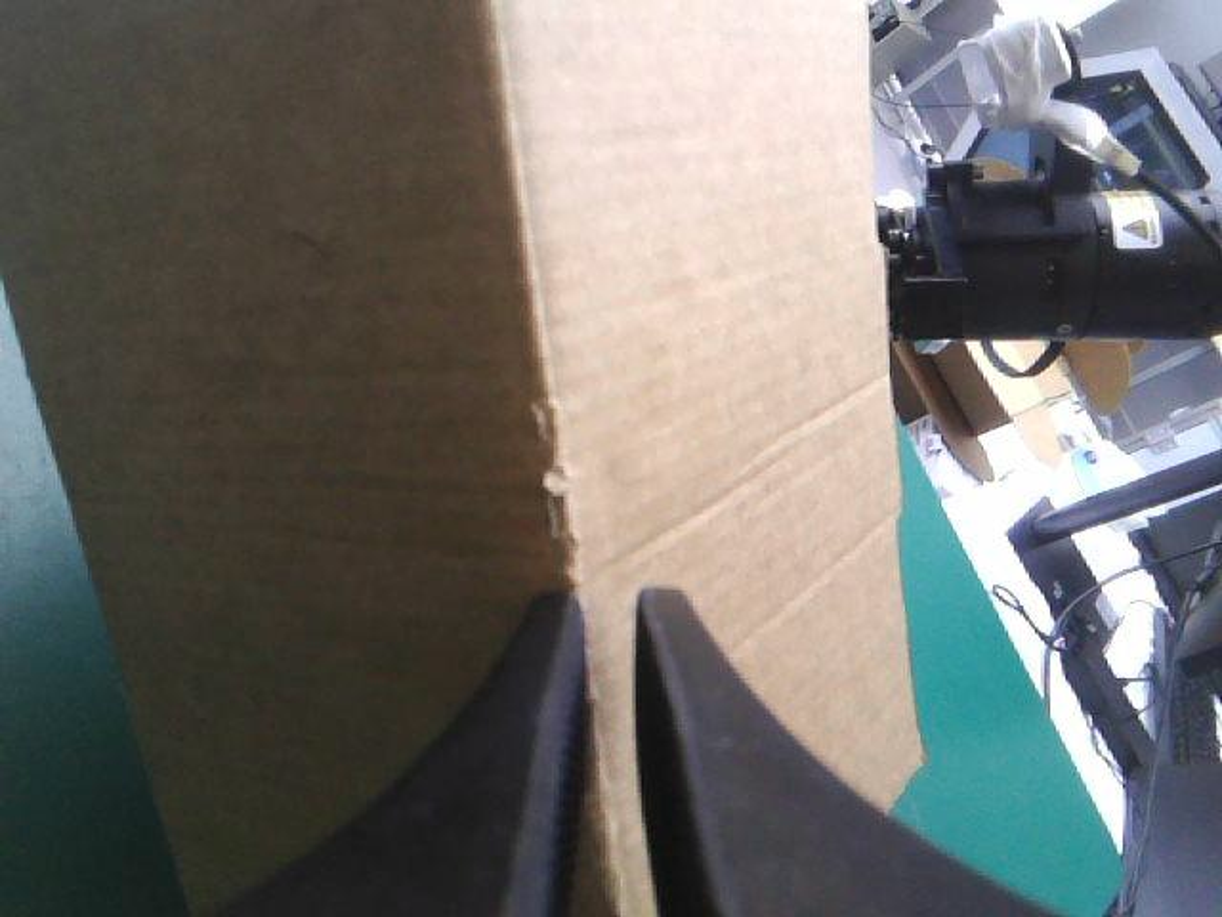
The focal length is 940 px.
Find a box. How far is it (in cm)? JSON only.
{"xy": [434, 314], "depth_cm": 11.3}
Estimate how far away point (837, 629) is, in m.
0.185
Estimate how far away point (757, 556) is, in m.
0.156
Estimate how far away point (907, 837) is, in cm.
6.7
